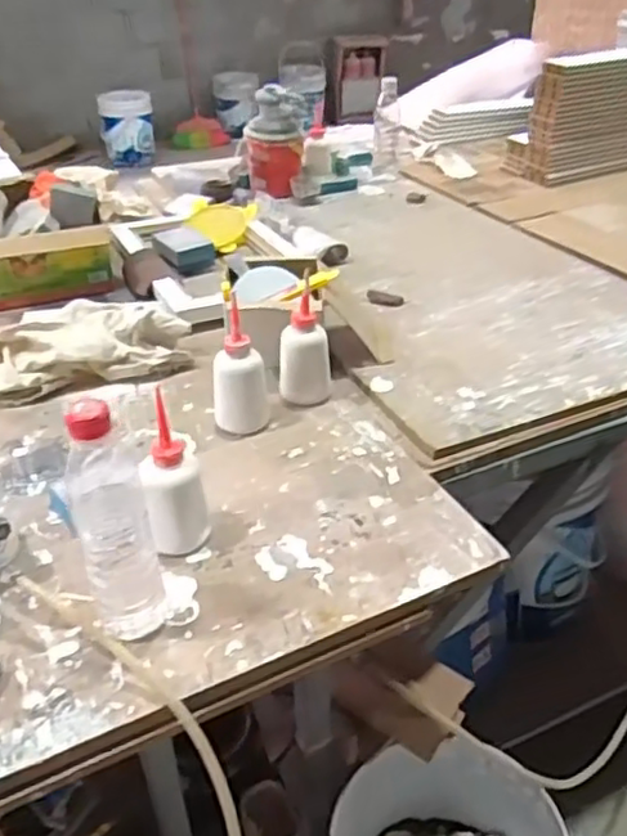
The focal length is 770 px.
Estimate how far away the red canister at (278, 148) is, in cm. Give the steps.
Edge pixels: (280, 85), (267, 195)
True size ≈ 22.7 cm
Size in the image = √((280 − 267)² + (195 − 85)²) = 111 px
Distance = focal length × true size ÷ size in the image = 770 × 22.7 ÷ 111 = 157.5 cm
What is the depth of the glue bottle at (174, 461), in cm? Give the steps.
Edge pixels: (155, 387), (188, 555)
True size ≈ 15.7 cm
Size in the image = √((188 − 155)² + (555 − 387)²) = 171 px
Distance = focal length × true size ÷ size in the image = 770 × 15.7 ÷ 171 = 70.7 cm
